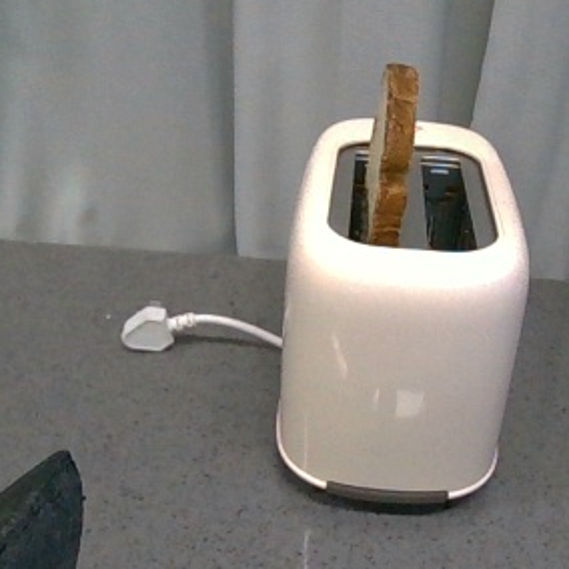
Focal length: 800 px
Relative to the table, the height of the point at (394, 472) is 3.8 cm.
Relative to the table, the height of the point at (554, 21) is 22.3 cm.
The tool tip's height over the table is 27.8 cm.
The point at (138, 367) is 0.0 cm above the table.
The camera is 34.9 cm above the table.
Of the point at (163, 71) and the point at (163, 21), the point at (163, 21) is higher.
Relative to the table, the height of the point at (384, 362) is 11.2 cm.
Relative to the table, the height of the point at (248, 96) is 14.8 cm.
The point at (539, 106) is 15.9 cm above the table.
